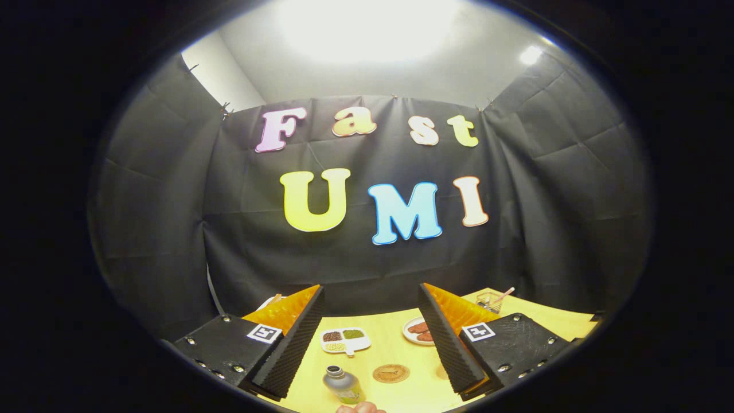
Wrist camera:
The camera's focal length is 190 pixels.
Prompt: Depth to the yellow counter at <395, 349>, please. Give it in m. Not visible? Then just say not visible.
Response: roughly 0.398 m

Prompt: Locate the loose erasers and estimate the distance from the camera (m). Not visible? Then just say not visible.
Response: not visible

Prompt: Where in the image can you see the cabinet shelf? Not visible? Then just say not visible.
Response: not visible

